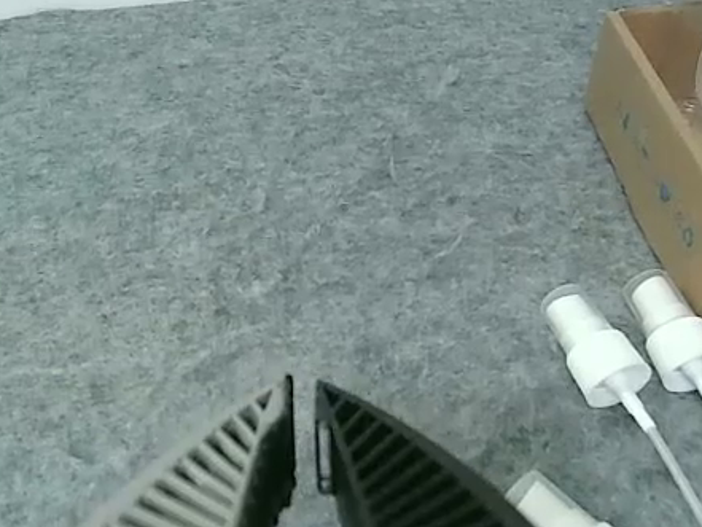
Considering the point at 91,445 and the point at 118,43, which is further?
the point at 118,43

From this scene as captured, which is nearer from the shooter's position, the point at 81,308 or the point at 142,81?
the point at 81,308

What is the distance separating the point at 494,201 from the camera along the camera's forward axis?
12.86 inches

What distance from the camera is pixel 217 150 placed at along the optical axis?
1.140 ft

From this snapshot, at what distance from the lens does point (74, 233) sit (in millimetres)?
315

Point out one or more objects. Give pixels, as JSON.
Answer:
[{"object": "cardboard box", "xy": [677, 202]}]

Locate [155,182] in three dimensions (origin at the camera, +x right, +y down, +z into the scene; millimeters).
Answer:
(-90, -37, 334)

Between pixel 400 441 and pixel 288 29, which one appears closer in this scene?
pixel 400 441

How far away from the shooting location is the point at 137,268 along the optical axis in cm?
30.2

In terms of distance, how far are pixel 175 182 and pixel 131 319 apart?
76mm

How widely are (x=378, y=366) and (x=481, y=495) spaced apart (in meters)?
0.178

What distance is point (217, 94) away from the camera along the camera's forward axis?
37.6 centimetres

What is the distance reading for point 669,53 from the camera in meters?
0.337

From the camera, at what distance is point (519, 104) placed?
367 millimetres

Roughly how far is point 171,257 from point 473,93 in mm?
178

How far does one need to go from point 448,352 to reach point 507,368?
2.3 centimetres

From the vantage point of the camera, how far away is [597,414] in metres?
0.254

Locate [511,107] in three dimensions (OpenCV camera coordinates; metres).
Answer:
(0.082, -0.080, 0.366)
